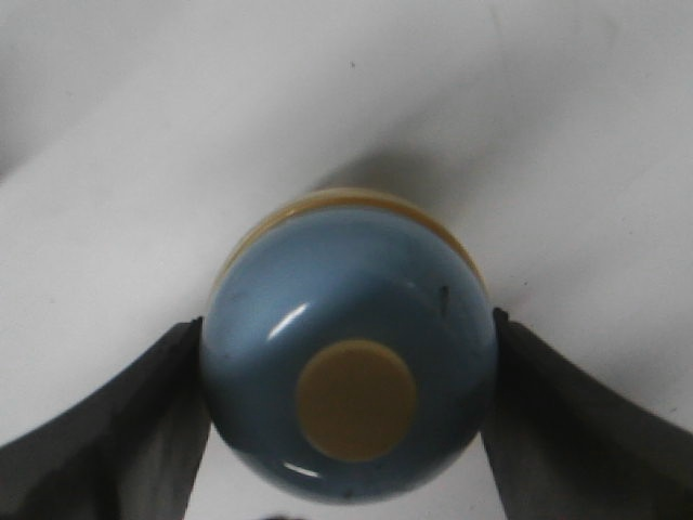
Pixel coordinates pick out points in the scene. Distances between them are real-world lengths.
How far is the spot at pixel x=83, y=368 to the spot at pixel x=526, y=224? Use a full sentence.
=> As the crow flies, the spot at pixel x=83, y=368 to the spot at pixel x=526, y=224 is 14.2 cm.
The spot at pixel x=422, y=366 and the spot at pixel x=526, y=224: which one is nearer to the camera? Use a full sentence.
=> Of the spot at pixel x=422, y=366 and the spot at pixel x=526, y=224, nearest the camera position is the spot at pixel x=422, y=366.
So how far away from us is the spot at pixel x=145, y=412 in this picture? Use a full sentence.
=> The spot at pixel x=145, y=412 sits 8.3 cm from the camera.
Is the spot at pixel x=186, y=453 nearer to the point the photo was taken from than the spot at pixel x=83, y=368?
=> Yes.
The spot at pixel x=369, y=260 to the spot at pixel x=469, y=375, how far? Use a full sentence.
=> Measured point to point, the spot at pixel x=369, y=260 and the spot at pixel x=469, y=375 are 2.7 cm apart.
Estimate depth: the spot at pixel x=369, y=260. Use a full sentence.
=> The picture puts the spot at pixel x=369, y=260 at a depth of 8.8 cm.
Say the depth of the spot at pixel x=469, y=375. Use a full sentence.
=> The camera is separated from the spot at pixel x=469, y=375 by 9.2 cm.
